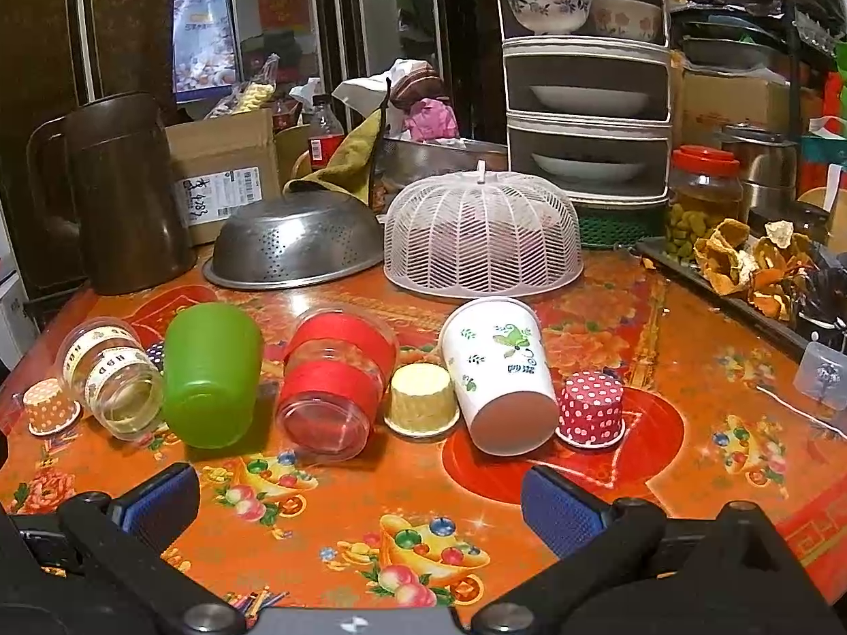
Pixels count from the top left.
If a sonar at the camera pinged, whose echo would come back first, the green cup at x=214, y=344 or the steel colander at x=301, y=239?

the green cup

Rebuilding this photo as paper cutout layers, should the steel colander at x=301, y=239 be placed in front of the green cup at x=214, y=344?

no

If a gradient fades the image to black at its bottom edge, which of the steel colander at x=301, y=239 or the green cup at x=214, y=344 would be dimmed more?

the green cup

